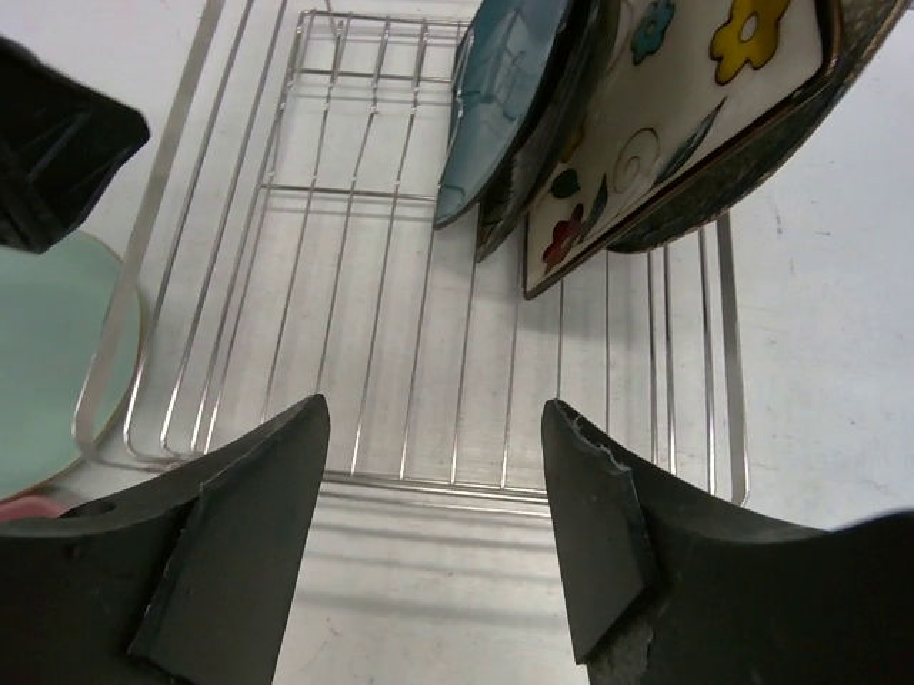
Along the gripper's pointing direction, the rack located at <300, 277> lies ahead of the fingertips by 21 cm.
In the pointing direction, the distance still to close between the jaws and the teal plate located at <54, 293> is 20 cm.
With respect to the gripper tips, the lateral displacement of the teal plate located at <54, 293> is 28 cm to the left.
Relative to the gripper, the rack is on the left.
